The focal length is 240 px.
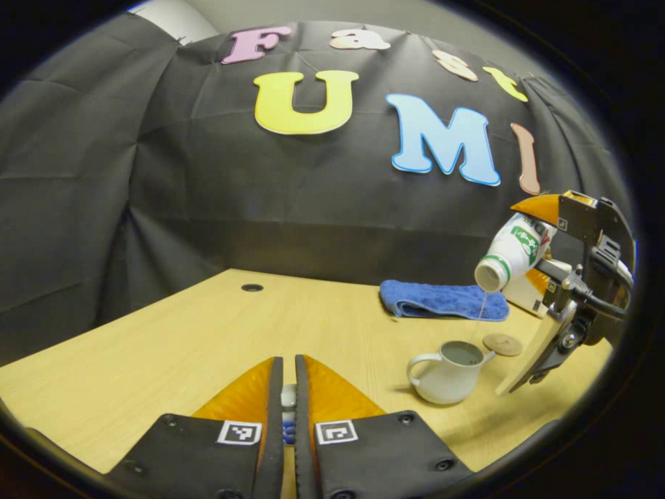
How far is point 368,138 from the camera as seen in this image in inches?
25.92

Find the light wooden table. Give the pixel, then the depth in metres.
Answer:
[168,347], 0.254 metres

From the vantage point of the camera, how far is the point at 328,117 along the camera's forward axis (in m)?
0.642

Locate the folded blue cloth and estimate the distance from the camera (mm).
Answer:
[443, 300], 530 mm

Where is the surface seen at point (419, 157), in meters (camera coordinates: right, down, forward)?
(0.285, -0.324, 0.655)

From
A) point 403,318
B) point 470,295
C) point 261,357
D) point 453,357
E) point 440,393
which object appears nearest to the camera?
point 440,393

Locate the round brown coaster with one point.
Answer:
[502,344]

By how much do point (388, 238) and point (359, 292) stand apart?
0.204 m

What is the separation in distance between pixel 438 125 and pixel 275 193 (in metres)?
0.614

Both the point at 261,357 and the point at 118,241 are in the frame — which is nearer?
the point at 261,357

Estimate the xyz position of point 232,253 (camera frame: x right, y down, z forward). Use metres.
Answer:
(-0.337, 0.014, 0.755)

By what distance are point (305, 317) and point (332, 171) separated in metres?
0.482

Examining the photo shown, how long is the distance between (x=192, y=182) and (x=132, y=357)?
0.674 metres

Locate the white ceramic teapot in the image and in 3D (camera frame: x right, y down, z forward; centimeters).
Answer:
(448,368), at (13.6, 14.4, 20.6)

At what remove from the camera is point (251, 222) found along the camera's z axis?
0.717 meters

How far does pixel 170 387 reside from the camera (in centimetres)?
17.6

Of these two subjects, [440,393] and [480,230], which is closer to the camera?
[440,393]

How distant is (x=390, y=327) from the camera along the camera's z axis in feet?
1.484

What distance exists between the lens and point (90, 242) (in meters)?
0.460

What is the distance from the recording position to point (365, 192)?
68.9 cm

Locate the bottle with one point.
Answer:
[510, 253]

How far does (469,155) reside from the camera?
629mm
